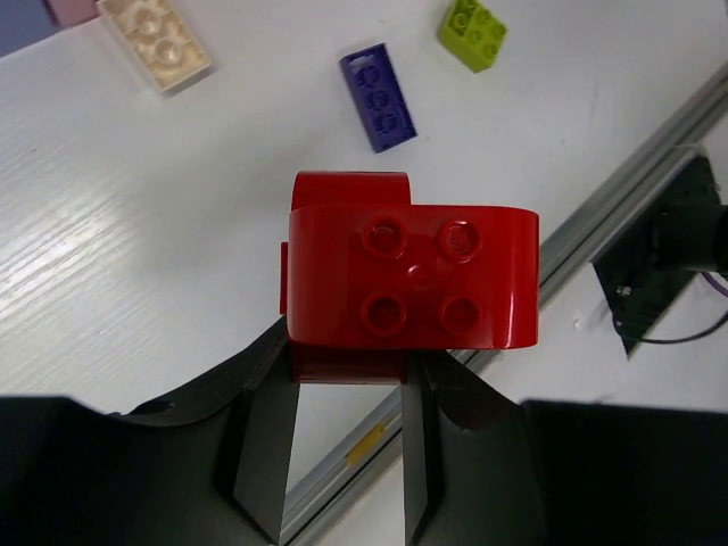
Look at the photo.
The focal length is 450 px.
Q1. In the image, is the pale tan oblong brick at x=154, y=41 down or up with respect to the glossy red round-cornered brick at x=411, y=280?
A1. up

Q2. Quick one: in the image, is the glossy red round-cornered brick at x=411, y=280 down or up from the dark purple slim brick at x=380, y=97?
A2. down

Q3. Which way along the image's horizontal axis does the glossy red round-cornered brick at x=411, y=280 need to go to meet the pale tan oblong brick at x=154, y=41? Reply with left or right.
A3. left

Q4. Where is the yellow-green square brick at x=472, y=31 vertically in the frame compared to the glossy red round-cornered brick at x=411, y=280, up or down?
A4. up

Q5. in terms of distance from the camera, is the pale tan oblong brick at x=154, y=41 farther or closer than the glossy red round-cornered brick at x=411, y=280?
A5. farther

